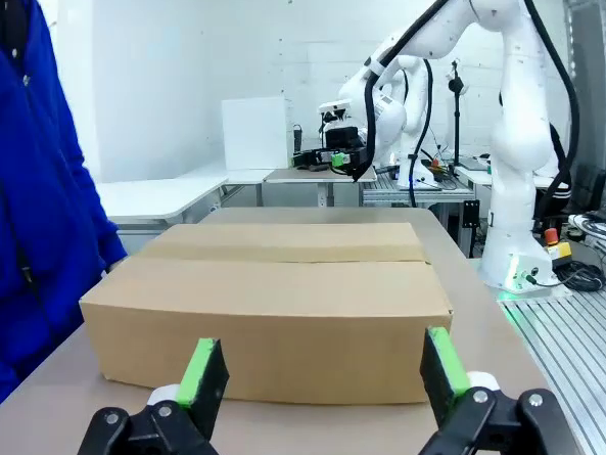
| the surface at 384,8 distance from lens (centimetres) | 220.5 |
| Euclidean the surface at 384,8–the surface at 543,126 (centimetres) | 213.6 |
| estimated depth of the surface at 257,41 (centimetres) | 231.8 |
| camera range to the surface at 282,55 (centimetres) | 235.2 |
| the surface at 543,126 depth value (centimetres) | 53.8 |
